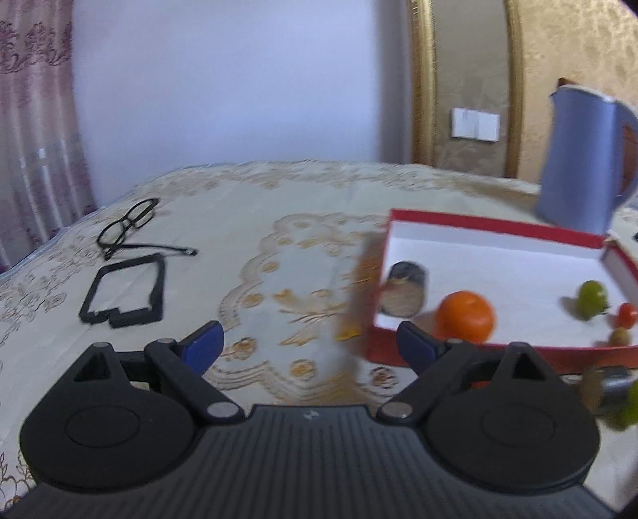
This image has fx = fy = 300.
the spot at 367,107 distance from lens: 0.846 m
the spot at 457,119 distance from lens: 0.762 m
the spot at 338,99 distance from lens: 0.839 m
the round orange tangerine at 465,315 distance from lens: 0.171 m
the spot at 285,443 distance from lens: 0.050 m
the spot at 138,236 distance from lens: 0.372 m
